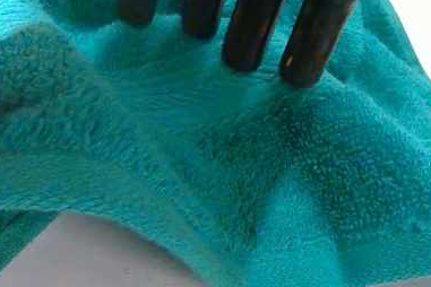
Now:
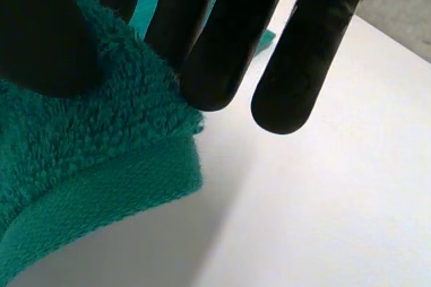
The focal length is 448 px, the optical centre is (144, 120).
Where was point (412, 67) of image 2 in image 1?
out of view
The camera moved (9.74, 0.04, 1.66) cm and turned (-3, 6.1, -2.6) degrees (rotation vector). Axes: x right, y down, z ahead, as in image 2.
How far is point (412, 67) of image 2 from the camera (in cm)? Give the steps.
Match in image 1: out of view, so can't triangulate
Estimated depth ≈ 50.3 cm
